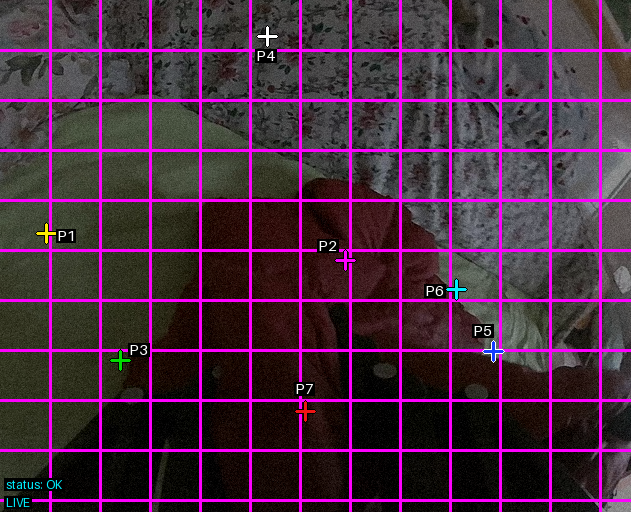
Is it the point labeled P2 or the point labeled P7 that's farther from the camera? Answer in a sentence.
That would be the point labeled P2.
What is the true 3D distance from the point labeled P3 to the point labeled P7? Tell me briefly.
About 22 centimeters apart.
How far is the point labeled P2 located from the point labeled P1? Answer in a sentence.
The distance is about 31 centimeters.
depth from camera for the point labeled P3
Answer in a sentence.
It's 21 centimeters away.
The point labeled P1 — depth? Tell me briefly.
Somewhere near 22 centimeters.
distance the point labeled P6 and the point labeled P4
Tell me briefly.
Straight line: 57 centimeters.
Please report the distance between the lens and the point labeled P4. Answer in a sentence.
It's 33 centimeters away.
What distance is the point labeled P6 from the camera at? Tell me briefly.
Roughly 58 centimeters from the viewpoint.
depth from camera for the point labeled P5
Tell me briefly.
Somewhere near 54 centimeters.
